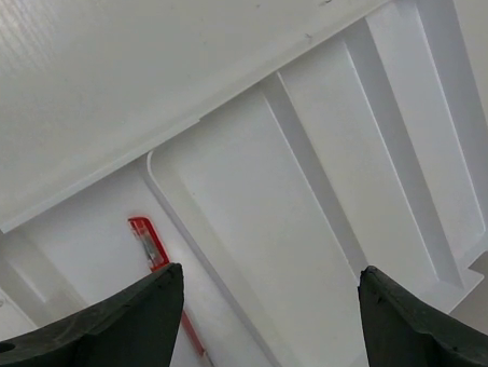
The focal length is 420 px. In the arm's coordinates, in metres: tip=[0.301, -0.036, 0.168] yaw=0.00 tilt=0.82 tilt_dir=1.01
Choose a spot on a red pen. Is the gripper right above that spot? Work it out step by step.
Red pen: pixel (141, 226)
Spot straight below the gripper: (169, 210)
Error right in the picture ≈ -0.016 m
Error up in the picture ≈ -0.010 m
Picture right, in the arm's axes = (cos(yaw), sin(yaw)) = (cos(0.00), sin(0.00)) = (1.000, 0.000)
Picture up, in the arm's axes = (-sin(yaw), cos(yaw)) = (0.000, 1.000)
Move = error right × picture right + error up × picture up = -0.016 × (1.000, 0.000) + (-0.010) × (0.000, 1.000) = (-0.016, -0.010) m
Target = tip + move = (0.301, -0.036) + (-0.016, -0.010) = (0.285, -0.046) m
Distance to move = √((-0.016)² + (-0.010)²) = 0.019 m
Lined up (within 0.02 m)? 0.019 < 0.02, so yes
